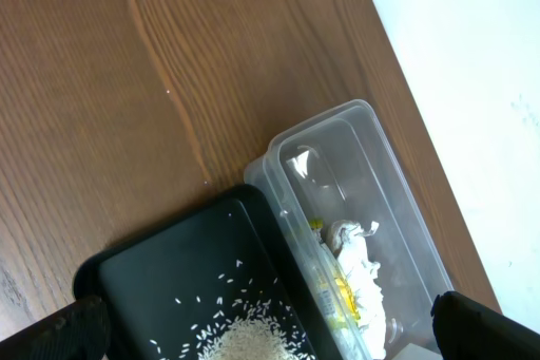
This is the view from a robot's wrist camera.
For the black tray at 166,267, what's the left/right correction for the gripper?
left by 10.0 centimetres
How far does the TCP still need to travel forward to reach the level of the black tray at 166,267?
about 19.8 centimetres
